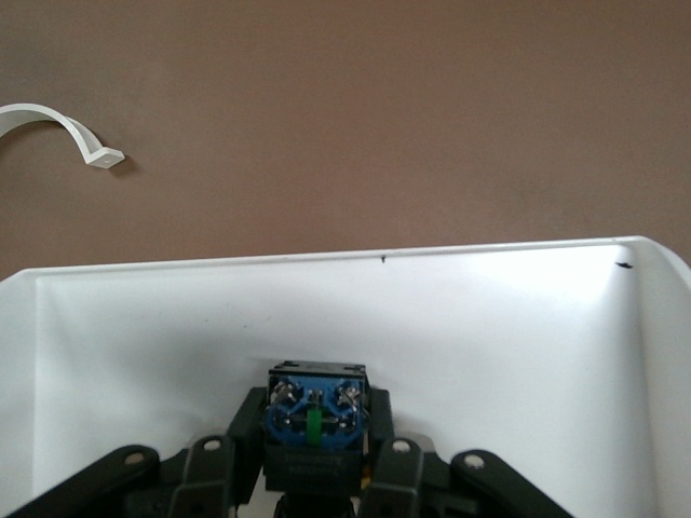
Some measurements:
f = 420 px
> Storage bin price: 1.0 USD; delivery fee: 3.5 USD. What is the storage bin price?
The storage bin price is 1.0 USD.
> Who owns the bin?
Can't tell from the photo.
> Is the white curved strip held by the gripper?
No, the gripper is not touching the white curved strip.
> Assess if the surface at (339, 80) is at a larger distance from the camera than the surface at (299, 454). Reply YES or NO.
YES
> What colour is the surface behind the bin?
The surface is brown.
> How far is the surface at (377, 198) from me, looking through this camera (centimetres)? Round it. Reply in plain English.
Roughly 38 cm from the viewpoint.
> Depth-wise, how much farther is the surface at (366, 319) than the spot at pixel (316, 405) (centimetres)? Round it. Reply in plain English.
3 cm behind.
